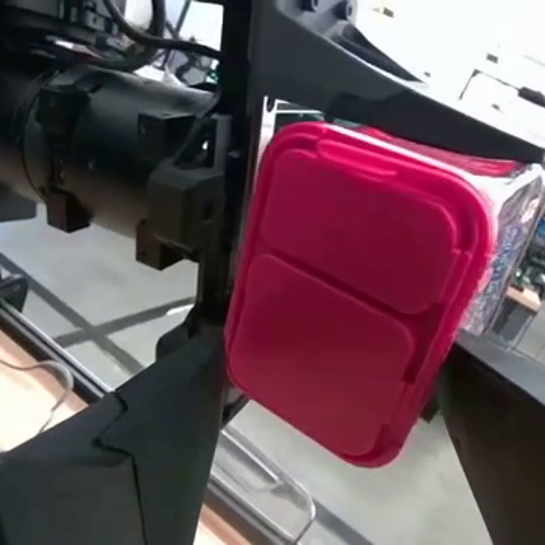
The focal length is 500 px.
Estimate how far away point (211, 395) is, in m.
0.09
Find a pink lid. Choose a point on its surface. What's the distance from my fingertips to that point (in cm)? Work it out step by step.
Where the fingertips would meet: pixel (340, 352), depth ≈ 10.9 cm
Pink lid: pixel (358, 317), depth ≈ 9.3 cm
Forward = object depth - fingertip depth = 9.3 - 10.9 = -1.6 cm
Right of the fingertips ≈ 0.2 cm
Down from the fingertips ≈ -0.9 cm
Straight-line distance = sqrt(forward^2 + right^2 + down^2) = sqrt((-1.6)^2 + 0.2^2 + (-0.9)^2) = 1.8 cm
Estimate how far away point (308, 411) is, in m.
0.11
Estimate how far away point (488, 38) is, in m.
3.69
